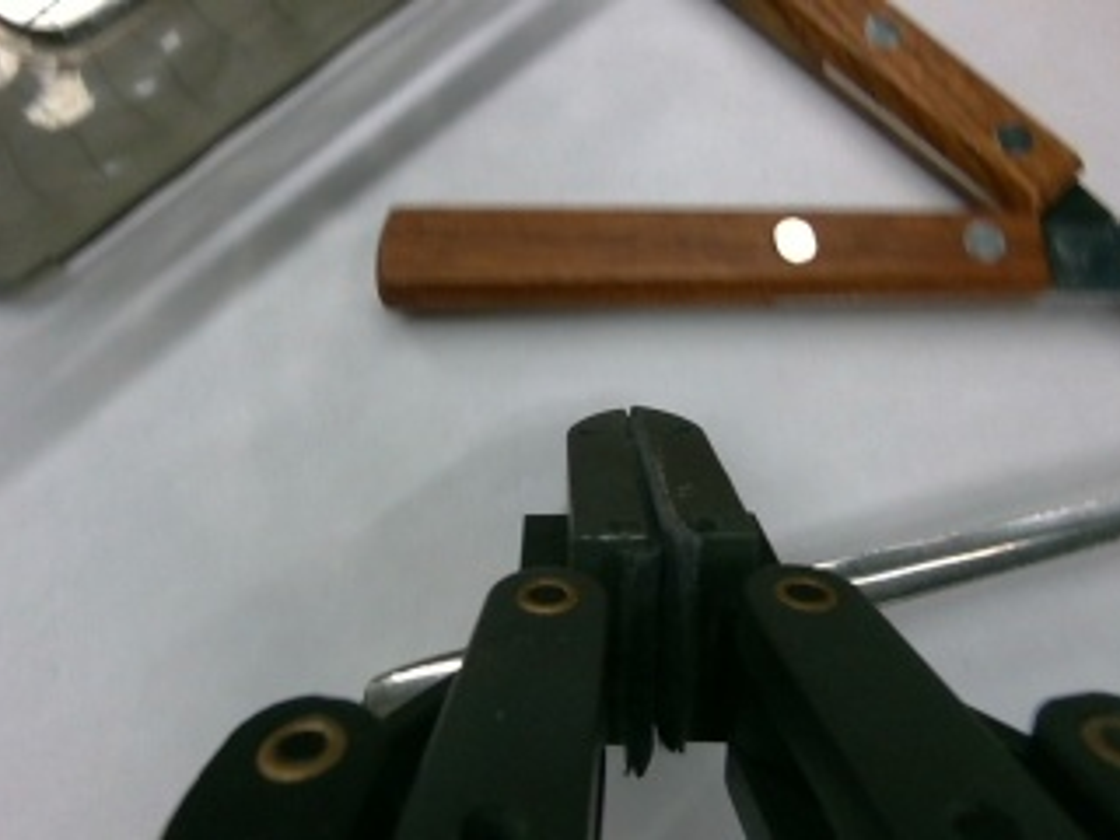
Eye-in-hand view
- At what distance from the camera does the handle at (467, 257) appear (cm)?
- Around 11.4cm.
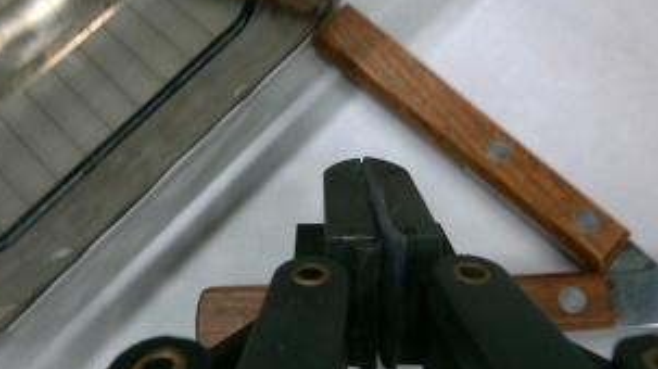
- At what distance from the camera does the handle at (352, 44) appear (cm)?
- Around 13.5cm.
